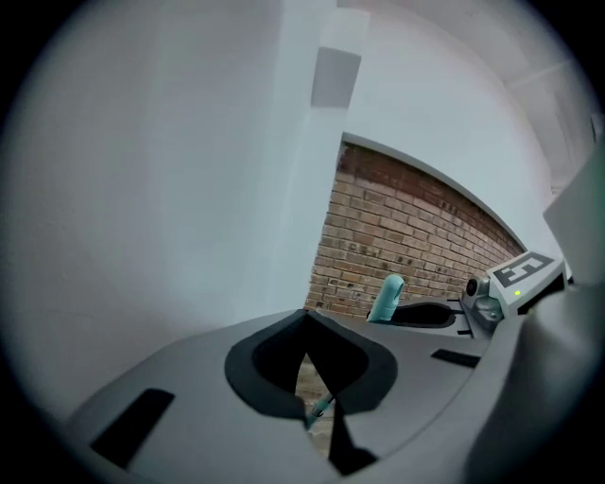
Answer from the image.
<question>what's the real distance the point at (x=329, y=174) to the point at (x=347, y=232)</question>
<answer>33.4 cm</answer>
<question>depth of the point at (x=408, y=144)</question>
<answer>47.5 cm</answer>
<question>the point at (x=321, y=141) vs the point at (x=375, y=247), which is further away</question>
<answer>The point at (x=375, y=247)</answer>
<question>What's the z-distance of the point at (x=347, y=232) from the camera?</question>
<answer>72.3 cm</answer>
<question>i need the depth for the point at (x=329, y=174)</question>
<answer>48.9 cm</answer>
